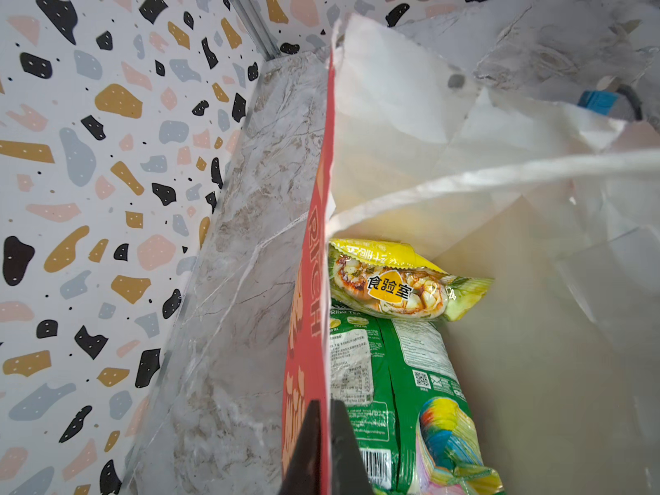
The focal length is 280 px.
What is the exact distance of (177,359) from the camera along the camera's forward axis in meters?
0.427

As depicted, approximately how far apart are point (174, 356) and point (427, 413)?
1.349 ft

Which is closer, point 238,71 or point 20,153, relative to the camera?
point 20,153

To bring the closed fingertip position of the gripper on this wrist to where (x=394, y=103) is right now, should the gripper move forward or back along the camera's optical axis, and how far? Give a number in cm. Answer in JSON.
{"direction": "forward", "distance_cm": 2.9}

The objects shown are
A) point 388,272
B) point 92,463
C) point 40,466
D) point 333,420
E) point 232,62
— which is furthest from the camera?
point 232,62

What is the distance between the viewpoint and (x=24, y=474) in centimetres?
32.2

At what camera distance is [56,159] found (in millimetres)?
340

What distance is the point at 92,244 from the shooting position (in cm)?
37.6

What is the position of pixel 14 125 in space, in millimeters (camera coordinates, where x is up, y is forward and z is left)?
(125, 308, 345)

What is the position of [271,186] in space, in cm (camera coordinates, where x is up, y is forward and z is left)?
(9.8, 48.6, 10.2)

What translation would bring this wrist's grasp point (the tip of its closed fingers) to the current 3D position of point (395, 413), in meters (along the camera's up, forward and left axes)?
(-0.038, 0.068, -0.039)

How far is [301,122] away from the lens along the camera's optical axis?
519mm

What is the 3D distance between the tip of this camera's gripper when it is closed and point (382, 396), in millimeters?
87

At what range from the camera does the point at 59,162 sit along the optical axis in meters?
0.343

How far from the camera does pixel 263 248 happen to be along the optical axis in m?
0.440

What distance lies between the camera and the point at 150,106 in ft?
1.428

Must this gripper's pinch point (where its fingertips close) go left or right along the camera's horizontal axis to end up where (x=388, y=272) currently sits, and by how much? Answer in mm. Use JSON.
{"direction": "right", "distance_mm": 41}

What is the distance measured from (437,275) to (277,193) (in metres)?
0.336

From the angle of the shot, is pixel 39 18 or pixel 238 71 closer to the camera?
pixel 39 18

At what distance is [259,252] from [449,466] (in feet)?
1.173

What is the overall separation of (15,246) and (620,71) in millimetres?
729

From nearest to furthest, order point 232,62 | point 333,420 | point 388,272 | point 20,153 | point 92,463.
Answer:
point 333,420 < point 388,272 < point 20,153 < point 92,463 < point 232,62

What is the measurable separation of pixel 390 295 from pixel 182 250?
431mm

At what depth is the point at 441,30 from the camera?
468mm

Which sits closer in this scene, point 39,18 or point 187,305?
point 39,18

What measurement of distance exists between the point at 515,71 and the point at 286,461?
500mm

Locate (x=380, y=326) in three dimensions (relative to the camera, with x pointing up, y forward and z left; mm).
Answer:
(-55, 201, -37)
